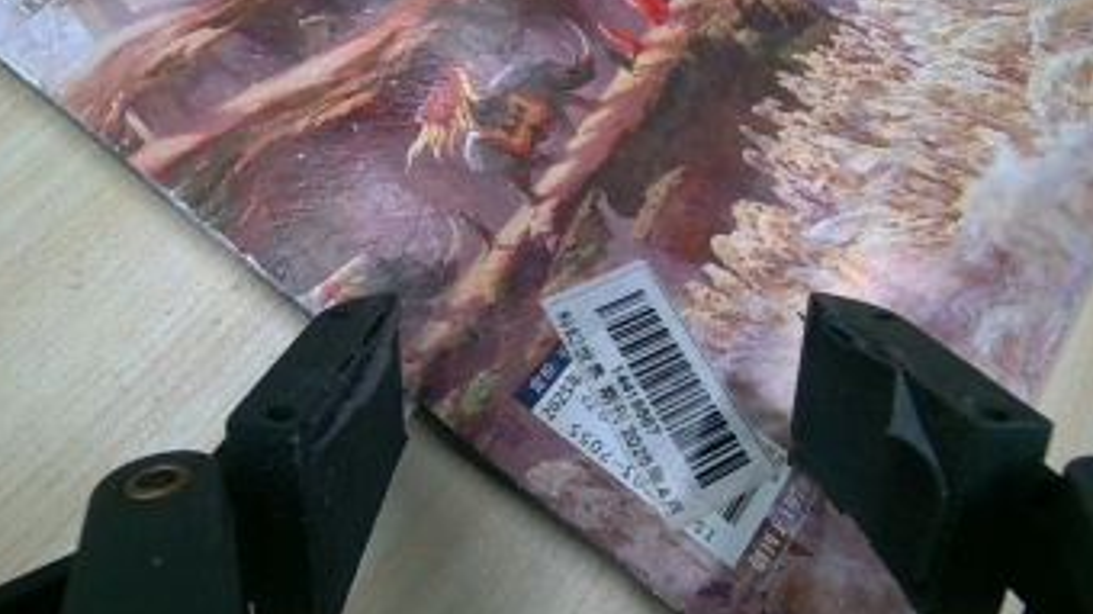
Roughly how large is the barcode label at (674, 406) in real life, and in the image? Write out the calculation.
Actual size ≈ 4.0 cm
Opposite edges: (602, 282), (728, 498)
Apparent size = √((728 - 602)² + (498 - 282)²) = 250 px
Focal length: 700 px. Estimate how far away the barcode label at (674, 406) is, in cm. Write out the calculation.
Distance = focal length × actual size / apparent size = 700 × 4.0 / 250 = 11.2 cm
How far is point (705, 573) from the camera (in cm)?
10.2
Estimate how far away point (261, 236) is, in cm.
11.8
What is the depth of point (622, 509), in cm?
10.5
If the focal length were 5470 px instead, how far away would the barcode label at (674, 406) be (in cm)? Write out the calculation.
Distance = focal length × actual size / apparent size = 5470 × 4.0 / 250 = 87.5 cm
